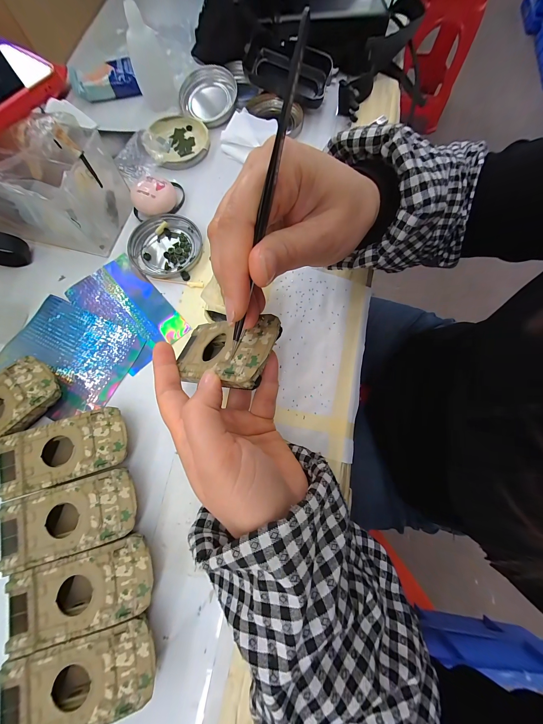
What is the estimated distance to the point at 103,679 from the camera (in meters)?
0.160

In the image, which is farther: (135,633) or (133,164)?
(133,164)

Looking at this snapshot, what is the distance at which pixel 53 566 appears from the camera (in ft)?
0.574

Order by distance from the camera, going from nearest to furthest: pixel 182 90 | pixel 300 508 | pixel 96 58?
pixel 300 508
pixel 182 90
pixel 96 58

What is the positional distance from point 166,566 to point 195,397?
0.557 feet

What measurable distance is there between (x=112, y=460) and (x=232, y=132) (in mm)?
395

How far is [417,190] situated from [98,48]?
570 mm

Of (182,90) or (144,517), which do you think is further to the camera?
(182,90)

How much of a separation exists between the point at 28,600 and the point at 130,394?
0.155m

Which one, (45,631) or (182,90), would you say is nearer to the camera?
(45,631)

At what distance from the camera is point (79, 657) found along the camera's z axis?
16.1 centimetres

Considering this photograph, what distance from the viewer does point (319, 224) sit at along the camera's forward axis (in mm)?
125

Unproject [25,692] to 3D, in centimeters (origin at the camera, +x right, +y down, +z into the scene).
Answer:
(-16.2, 21.7, 15.6)

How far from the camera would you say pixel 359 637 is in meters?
0.134

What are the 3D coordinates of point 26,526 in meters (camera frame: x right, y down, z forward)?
(-0.186, 0.125, 0.181)

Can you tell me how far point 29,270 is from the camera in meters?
0.264

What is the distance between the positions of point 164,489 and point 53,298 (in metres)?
0.232

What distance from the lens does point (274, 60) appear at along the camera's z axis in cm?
31.3

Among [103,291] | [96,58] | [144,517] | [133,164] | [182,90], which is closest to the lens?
[144,517]

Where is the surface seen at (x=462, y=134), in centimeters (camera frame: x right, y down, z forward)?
(121.2, -144.3, 150.7)

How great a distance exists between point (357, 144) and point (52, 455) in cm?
33.3

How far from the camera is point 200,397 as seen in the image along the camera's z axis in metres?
0.128

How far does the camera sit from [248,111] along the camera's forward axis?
12.33 inches
